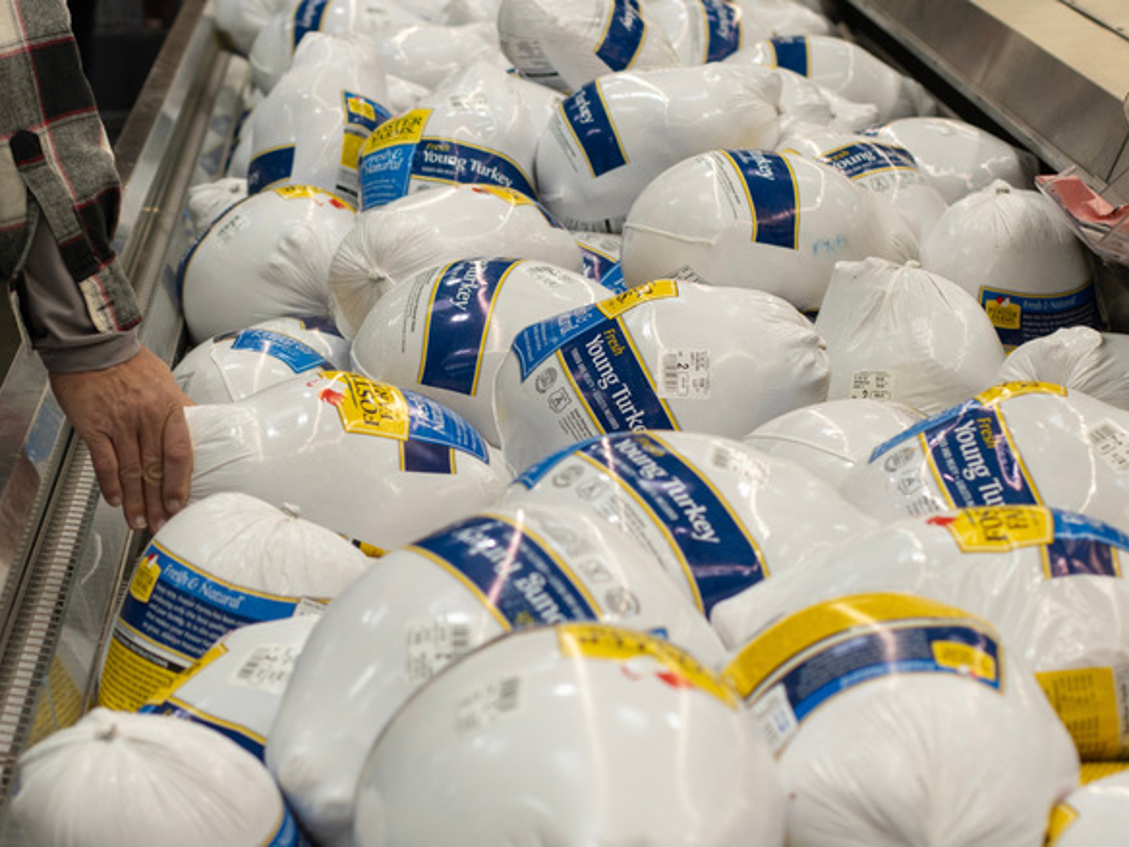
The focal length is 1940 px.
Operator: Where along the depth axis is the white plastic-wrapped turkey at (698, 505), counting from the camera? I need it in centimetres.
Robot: 148.5 cm.
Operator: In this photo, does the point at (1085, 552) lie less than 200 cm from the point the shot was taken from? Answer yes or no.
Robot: Yes.
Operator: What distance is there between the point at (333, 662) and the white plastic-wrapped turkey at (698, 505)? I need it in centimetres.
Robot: 34.3 cm.
